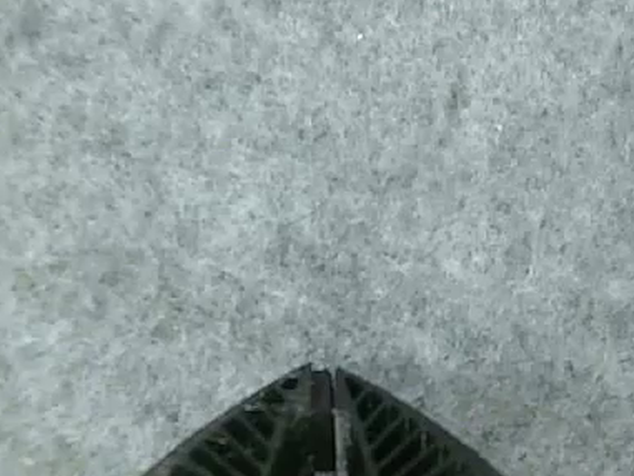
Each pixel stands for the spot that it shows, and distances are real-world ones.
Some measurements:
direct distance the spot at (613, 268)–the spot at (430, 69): 5.2 cm
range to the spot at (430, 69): 14.3 cm
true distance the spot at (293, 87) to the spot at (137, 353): 5.5 cm
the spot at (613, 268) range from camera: 14.3 cm
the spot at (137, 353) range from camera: 13.5 cm
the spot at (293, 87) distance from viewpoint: 14.1 cm
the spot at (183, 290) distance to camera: 13.6 cm
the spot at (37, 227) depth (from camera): 13.5 cm
